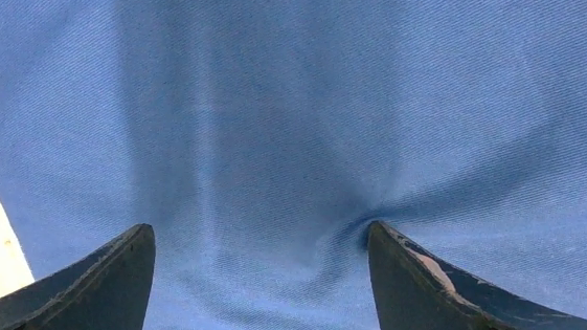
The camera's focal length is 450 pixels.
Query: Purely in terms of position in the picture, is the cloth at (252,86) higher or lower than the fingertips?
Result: Higher.
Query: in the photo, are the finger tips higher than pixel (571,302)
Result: Yes.
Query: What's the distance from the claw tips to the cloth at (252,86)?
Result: About 4.7 centimetres.
